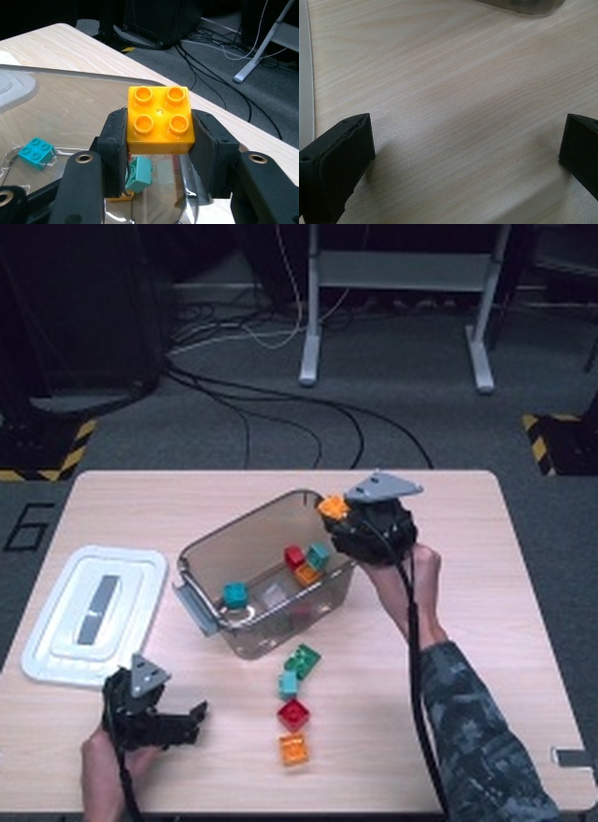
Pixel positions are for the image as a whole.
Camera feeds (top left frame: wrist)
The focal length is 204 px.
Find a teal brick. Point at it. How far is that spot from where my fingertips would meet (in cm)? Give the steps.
Where the fingertips would meet: at (157, 123), depth ≈ 11.2 cm
Teal brick: at (36, 152), depth ≈ 26.4 cm
Forward = object depth − fingertip depth = 26.4 − 11.2 = 15.2 cm
Right of the fingertips ≈ -14.7 cm
Down from the fingertips ≈ 4.7 cm
Distance = √(forward² + right² + down²) = √(15.2² + (-14.7)² + 4.7²) = 21.7 cm
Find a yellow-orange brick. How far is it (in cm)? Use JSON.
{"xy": [159, 120], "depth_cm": 9.7}
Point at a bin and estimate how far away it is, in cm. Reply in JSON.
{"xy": [61, 100], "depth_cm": 24.6}
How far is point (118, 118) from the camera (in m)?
0.090
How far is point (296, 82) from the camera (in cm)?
173.0
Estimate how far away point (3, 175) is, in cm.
26.3
